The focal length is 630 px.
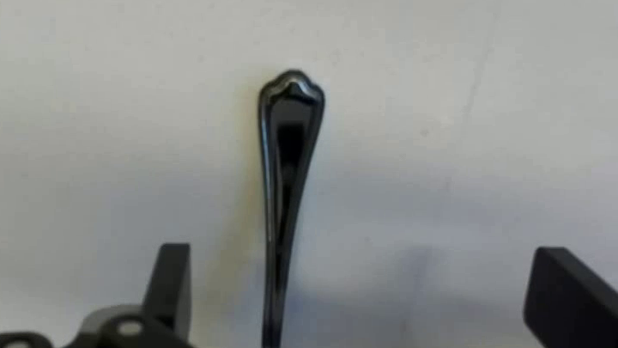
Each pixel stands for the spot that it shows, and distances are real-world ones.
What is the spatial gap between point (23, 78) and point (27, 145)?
0.069 feet

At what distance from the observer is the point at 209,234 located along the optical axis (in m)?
0.20

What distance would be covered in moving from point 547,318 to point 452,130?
0.06 metres

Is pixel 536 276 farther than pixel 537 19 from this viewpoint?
No

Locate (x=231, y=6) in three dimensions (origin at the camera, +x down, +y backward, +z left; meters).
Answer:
(-0.047, -0.176, 0.022)

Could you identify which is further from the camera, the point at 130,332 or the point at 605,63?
the point at 605,63

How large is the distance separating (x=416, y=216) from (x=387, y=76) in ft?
0.15

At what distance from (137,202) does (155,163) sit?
1.5 cm

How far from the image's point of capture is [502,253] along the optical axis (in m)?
0.21

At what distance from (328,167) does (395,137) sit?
0.86 inches

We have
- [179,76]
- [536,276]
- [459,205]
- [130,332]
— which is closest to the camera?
[130,332]

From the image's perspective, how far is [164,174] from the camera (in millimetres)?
194

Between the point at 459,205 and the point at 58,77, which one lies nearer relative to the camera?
the point at 58,77

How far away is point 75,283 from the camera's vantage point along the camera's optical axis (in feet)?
0.68

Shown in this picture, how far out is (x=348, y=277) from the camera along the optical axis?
214 millimetres

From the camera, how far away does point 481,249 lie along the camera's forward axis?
0.21 m

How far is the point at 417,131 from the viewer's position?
0.642 feet

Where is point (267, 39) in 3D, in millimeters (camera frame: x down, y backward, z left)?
(-38, -181, 12)

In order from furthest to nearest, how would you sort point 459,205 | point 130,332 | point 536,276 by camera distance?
point 459,205 → point 536,276 → point 130,332

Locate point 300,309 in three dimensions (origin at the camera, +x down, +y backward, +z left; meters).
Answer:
(0.047, -0.218, 0.003)

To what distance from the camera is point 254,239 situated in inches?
8.09

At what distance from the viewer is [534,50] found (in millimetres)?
189
